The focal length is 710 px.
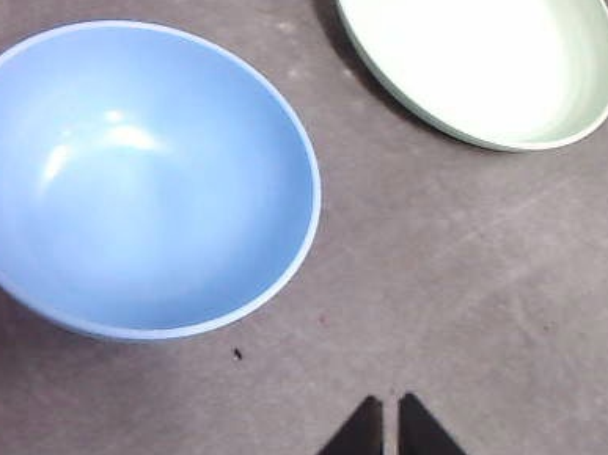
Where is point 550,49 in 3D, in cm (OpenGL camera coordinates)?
(16.2, 11.8, -45.8)

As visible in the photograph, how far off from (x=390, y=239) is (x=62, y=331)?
6.30 inches

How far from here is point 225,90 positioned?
1.069ft

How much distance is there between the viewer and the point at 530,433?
34.4 centimetres

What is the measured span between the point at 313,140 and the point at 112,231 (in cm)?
11.8

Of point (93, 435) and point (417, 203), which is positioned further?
point (417, 203)

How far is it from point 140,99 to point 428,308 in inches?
6.62

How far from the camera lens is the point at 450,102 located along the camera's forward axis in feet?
1.354

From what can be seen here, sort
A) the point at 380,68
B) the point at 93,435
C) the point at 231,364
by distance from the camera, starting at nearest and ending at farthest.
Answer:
the point at 93,435 → the point at 231,364 → the point at 380,68

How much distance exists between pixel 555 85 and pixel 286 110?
0.216 metres

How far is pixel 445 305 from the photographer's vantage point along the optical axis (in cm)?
36.1

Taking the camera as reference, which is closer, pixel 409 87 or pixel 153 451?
pixel 153 451

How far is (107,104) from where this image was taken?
12.73 inches

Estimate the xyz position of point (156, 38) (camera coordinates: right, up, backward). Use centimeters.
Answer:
(-6.1, 8.0, -31.3)

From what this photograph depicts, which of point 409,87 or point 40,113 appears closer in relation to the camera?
point 40,113

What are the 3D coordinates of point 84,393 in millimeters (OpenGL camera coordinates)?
(-86, -66, -296)

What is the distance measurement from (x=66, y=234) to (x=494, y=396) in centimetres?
21.1

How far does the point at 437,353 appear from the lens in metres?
0.348

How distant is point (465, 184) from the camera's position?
399mm

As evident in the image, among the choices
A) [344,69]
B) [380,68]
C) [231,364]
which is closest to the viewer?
[231,364]

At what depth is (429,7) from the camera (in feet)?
1.449

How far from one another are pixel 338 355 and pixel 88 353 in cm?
10.7

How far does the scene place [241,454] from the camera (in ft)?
0.990
